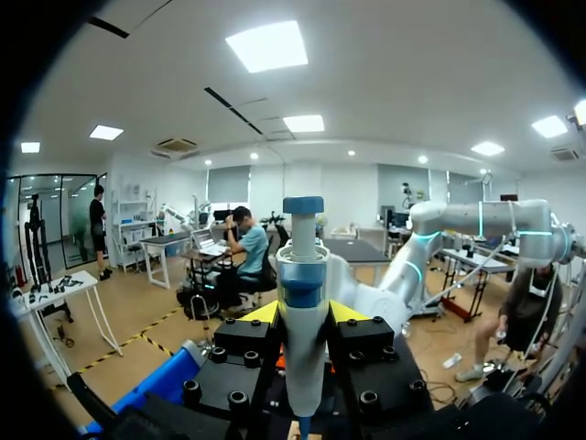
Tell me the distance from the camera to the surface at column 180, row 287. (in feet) 8.2 ft.
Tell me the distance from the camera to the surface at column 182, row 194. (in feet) 16.1 ft.
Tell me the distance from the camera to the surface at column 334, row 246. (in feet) 8.0 ft.
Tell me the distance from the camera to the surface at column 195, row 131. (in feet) 9.0 ft.
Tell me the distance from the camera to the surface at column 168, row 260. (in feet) 12.3 ft.
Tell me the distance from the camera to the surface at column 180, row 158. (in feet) 12.9 ft.
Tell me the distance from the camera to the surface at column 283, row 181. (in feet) 17.6 ft.
